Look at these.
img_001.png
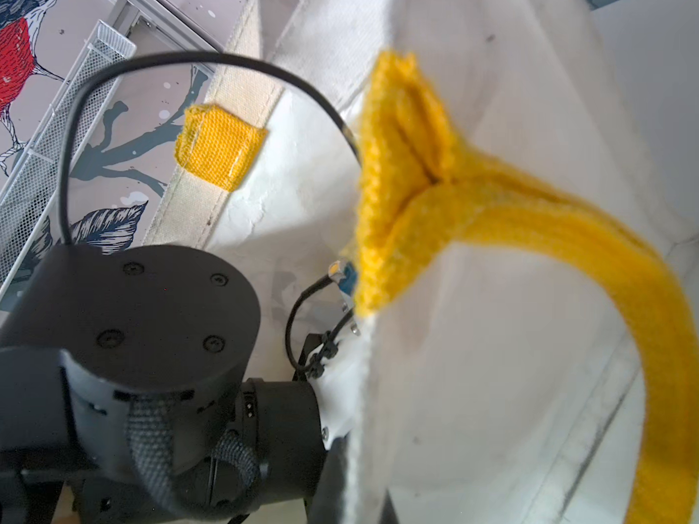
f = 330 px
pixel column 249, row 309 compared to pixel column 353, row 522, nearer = pixel column 353, row 522
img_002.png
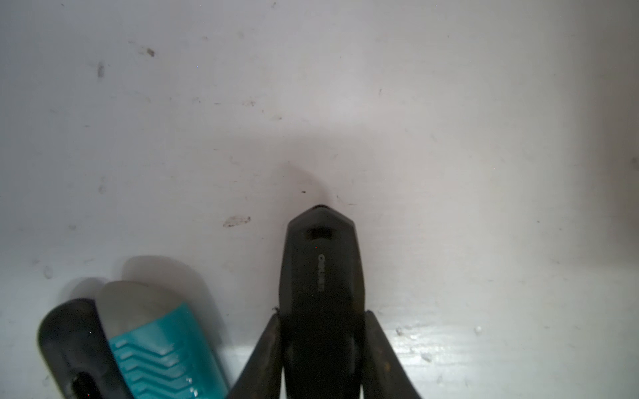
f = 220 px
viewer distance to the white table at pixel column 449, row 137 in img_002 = 10.6 centimetres
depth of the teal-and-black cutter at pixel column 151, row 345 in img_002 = 9.1 centimetres
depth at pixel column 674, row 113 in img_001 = 23.4 centimetres
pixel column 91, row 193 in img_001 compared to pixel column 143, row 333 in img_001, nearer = pixel column 143, row 333 in img_001
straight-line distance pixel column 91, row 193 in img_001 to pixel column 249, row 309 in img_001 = 69.3 centimetres
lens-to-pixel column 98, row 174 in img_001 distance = 61.7 centimetres
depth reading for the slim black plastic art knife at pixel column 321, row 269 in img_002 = 8.1 centimetres
